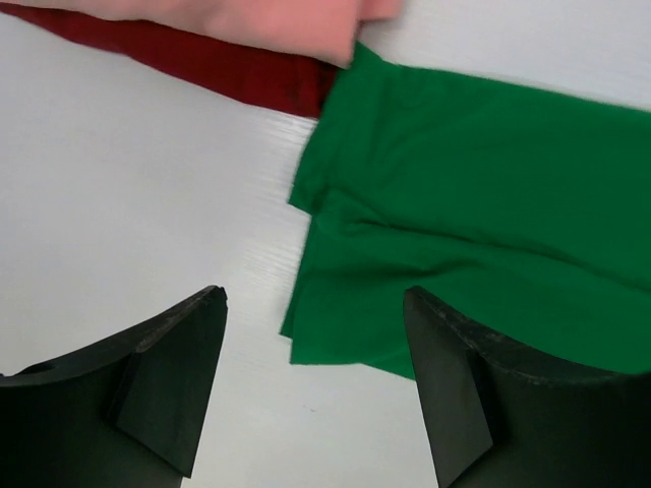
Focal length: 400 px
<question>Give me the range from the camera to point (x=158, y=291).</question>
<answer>12.2 inches</answer>
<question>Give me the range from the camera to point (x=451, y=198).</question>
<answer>9.6 inches</answer>
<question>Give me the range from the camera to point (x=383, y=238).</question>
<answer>9.3 inches</answer>
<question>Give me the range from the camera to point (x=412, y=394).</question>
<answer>11.0 inches</answer>
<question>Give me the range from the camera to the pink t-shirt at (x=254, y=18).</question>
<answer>8.0 inches</answer>
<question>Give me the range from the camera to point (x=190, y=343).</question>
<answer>4.7 inches</answer>
